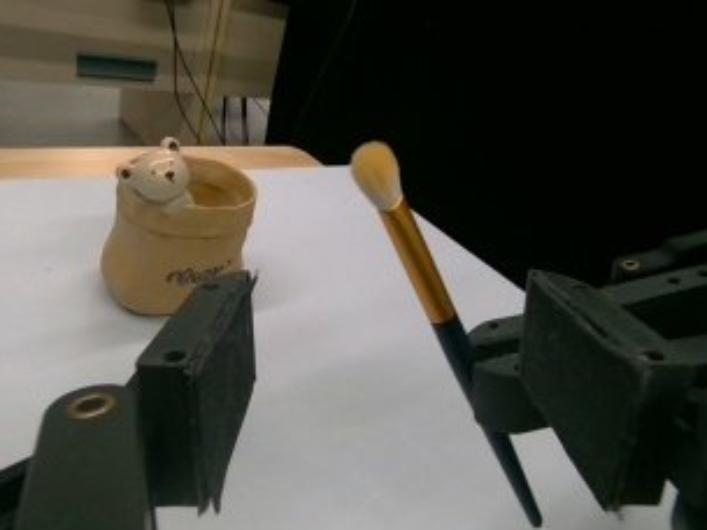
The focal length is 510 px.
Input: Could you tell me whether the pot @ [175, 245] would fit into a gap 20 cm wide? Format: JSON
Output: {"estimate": true}
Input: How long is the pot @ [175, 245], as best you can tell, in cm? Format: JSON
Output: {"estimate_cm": 10.1}
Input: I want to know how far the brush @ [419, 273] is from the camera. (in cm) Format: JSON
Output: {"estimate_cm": 12.2}
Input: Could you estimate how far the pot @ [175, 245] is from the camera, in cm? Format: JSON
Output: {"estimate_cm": 27.6}
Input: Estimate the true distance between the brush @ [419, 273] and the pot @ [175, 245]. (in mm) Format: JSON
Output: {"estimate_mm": 190}
